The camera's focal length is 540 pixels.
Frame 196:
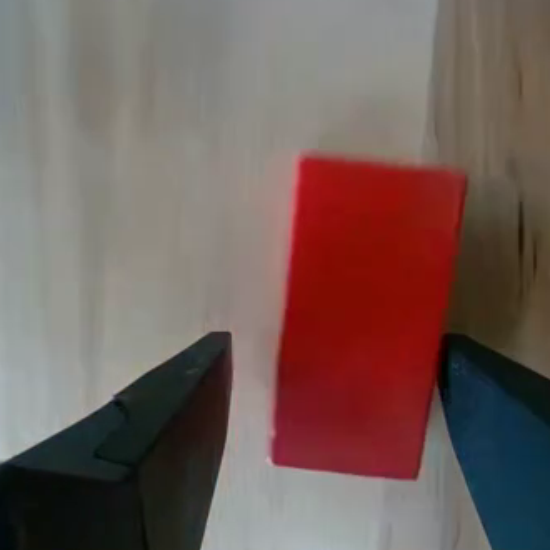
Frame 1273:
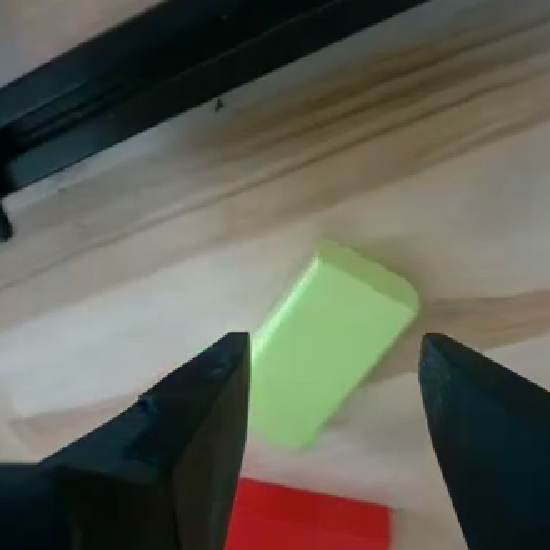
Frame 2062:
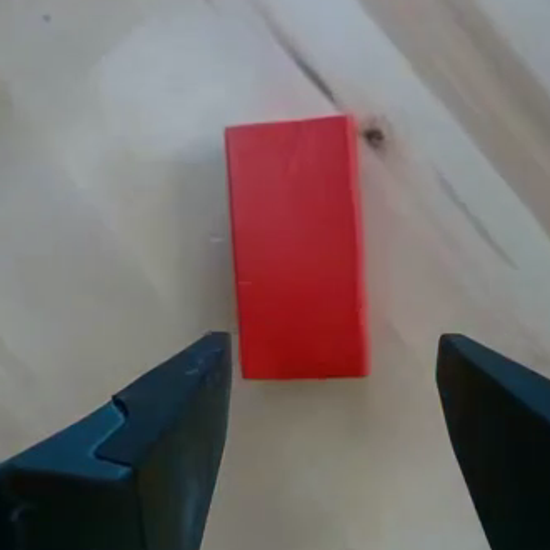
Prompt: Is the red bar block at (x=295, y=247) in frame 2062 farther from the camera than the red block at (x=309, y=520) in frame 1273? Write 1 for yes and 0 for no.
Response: 0

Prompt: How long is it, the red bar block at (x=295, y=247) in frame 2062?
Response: 6.0 cm

